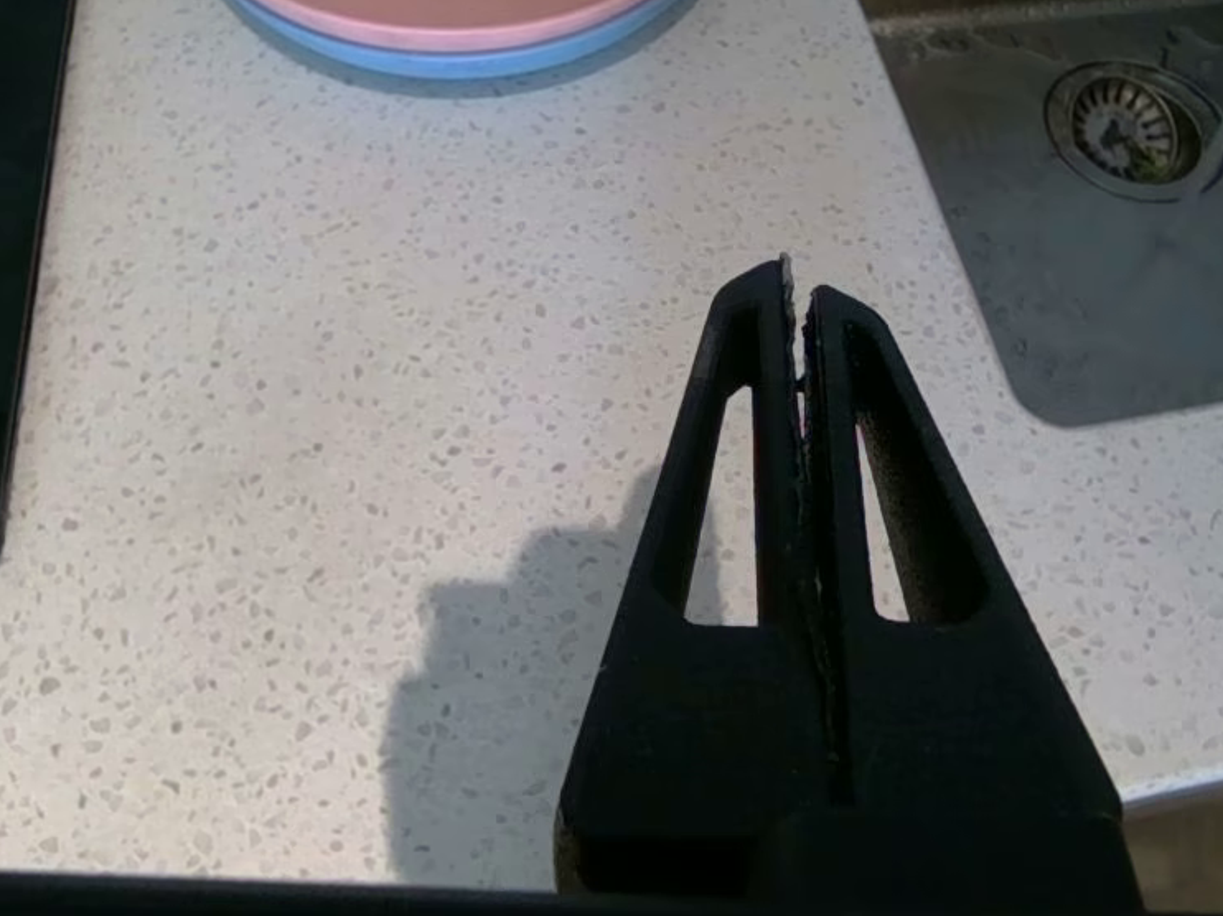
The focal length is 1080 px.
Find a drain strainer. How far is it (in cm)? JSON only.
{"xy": [1131, 117], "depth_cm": 65.9}
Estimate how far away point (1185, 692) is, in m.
0.252
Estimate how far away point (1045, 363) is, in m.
0.564
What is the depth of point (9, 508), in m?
0.257
